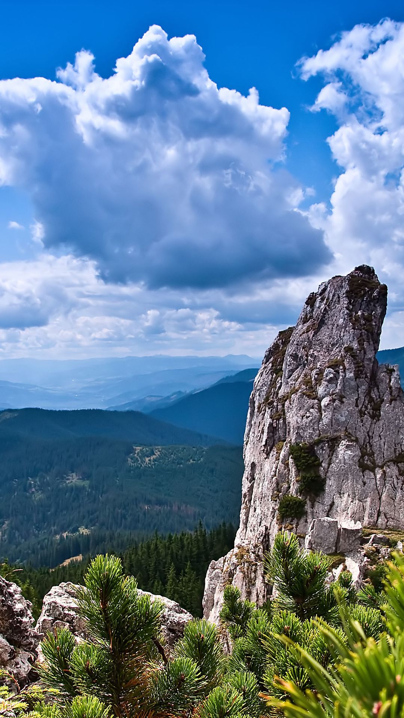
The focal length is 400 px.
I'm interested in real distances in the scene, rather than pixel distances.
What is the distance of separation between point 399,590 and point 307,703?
2.64 ft

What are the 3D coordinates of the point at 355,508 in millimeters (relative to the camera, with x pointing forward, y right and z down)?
(37719, 14461, 14004)

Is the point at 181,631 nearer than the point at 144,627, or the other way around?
the point at 144,627

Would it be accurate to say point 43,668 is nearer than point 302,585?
Yes

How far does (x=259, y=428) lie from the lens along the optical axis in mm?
54125

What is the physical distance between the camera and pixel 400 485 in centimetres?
3781

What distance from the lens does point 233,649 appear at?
7262 mm

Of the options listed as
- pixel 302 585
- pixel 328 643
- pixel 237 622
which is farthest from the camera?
pixel 237 622

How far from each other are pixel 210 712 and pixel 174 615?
14.8 meters

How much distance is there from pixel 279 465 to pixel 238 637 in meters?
38.7

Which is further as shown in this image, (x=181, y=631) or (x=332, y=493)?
(x=332, y=493)

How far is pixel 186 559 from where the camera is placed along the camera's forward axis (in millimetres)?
72875

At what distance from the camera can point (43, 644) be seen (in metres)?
5.37

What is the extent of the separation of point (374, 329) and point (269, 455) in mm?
19597

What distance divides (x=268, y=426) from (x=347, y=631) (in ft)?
162

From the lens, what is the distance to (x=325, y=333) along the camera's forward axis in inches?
1959

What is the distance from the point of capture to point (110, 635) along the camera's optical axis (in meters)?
4.91

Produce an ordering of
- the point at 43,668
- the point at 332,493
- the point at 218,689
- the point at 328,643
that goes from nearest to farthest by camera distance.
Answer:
the point at 328,643 → the point at 218,689 → the point at 43,668 → the point at 332,493

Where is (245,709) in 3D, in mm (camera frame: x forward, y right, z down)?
(5016, 549, 4376)

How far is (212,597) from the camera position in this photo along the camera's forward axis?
41.6 meters

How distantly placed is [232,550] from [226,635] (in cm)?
3547

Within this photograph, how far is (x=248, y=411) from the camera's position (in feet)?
205

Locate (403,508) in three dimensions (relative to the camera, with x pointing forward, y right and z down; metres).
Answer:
(36.59, 18.36, 13.59)
